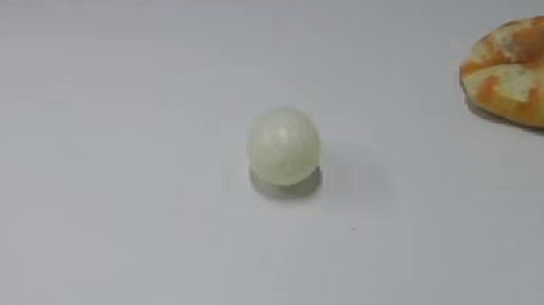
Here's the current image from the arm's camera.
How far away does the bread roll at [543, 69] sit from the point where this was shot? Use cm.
48 cm.

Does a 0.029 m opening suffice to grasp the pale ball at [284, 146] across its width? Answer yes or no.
No.

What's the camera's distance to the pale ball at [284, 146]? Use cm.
45 cm.

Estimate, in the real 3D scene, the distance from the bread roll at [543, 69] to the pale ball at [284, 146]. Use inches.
7 in.

